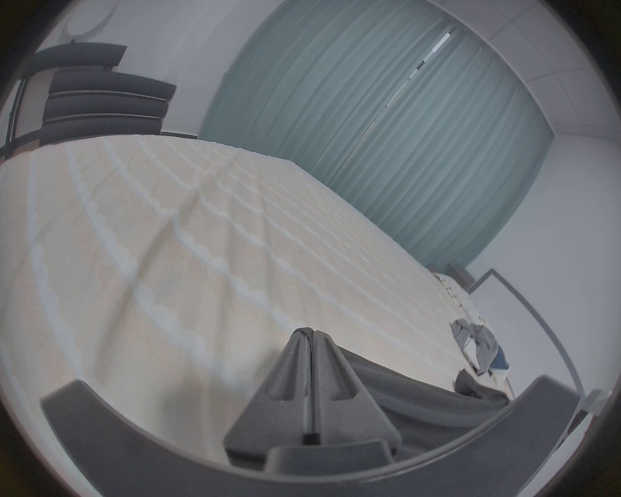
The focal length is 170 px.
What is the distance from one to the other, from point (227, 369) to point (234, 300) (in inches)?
2.51

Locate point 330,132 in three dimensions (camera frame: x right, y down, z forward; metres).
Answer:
(0.179, -1.003, 1.268)

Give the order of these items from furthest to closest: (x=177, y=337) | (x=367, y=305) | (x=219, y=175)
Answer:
(x=219, y=175), (x=367, y=305), (x=177, y=337)

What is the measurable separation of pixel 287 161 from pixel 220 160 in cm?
71.8

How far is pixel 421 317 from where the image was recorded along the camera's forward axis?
38.8cm

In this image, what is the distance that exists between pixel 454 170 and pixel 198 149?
1813mm

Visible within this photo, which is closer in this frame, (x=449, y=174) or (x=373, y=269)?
(x=373, y=269)

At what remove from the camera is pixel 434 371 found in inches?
9.21

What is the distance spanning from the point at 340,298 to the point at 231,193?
27.2 centimetres

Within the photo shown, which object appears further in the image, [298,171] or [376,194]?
[376,194]

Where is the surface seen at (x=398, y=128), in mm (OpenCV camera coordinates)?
(747, -1007, 1118)

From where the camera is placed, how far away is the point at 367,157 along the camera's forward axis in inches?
50.50

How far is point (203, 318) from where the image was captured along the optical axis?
0.119m

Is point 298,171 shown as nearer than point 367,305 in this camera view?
No

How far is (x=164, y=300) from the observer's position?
0.106 m

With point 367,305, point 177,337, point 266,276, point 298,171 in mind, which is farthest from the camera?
point 298,171

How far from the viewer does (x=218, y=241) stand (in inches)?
7.47

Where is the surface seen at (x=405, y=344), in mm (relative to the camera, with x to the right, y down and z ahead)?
(173, 173, 254)

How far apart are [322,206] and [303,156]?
104.5 cm

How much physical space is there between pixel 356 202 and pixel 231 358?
1.510 m

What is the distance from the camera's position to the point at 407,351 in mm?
242

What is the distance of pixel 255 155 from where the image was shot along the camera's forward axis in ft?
2.170

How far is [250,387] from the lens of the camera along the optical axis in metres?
0.100
